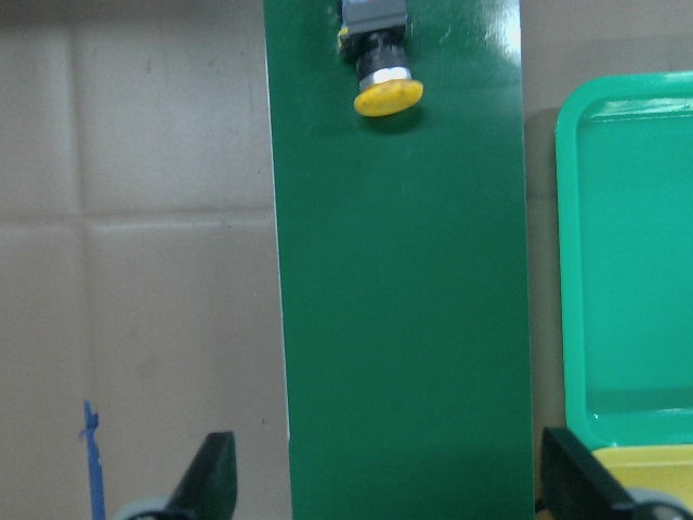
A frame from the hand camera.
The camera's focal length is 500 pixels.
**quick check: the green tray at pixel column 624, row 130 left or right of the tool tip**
The green tray at pixel column 624, row 130? right.

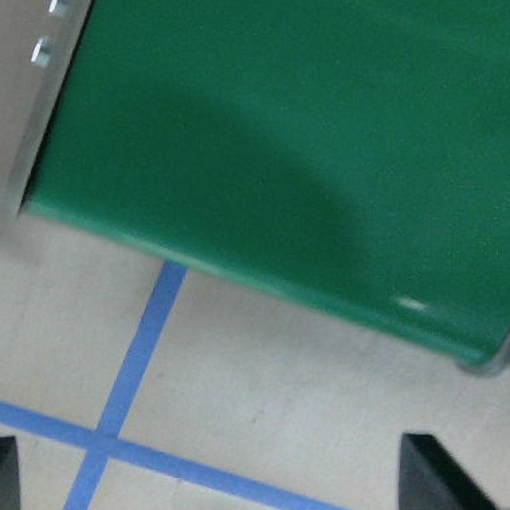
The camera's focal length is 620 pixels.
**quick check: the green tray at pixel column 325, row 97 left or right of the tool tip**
The green tray at pixel column 325, row 97? right.

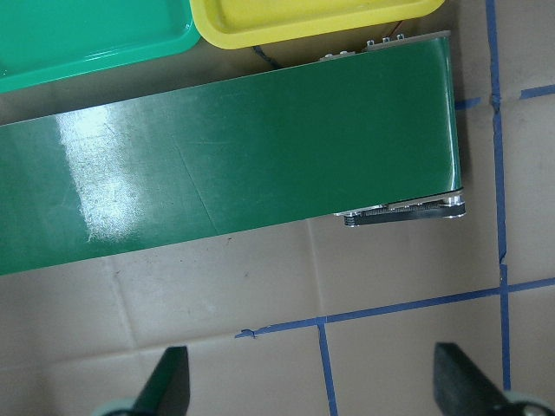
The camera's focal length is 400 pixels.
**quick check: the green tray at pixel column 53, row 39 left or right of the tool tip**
The green tray at pixel column 53, row 39? left.

